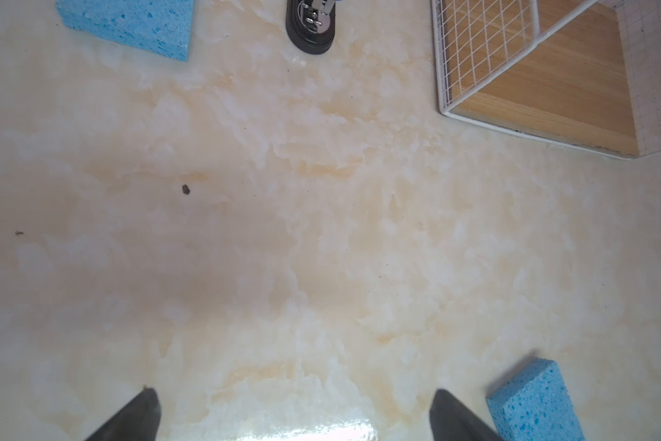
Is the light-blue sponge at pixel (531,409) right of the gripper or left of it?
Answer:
right
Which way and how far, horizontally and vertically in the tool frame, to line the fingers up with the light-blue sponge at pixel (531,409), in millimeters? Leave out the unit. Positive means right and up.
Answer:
(209, -136)
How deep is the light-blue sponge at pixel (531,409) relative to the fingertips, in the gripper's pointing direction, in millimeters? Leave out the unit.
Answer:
91
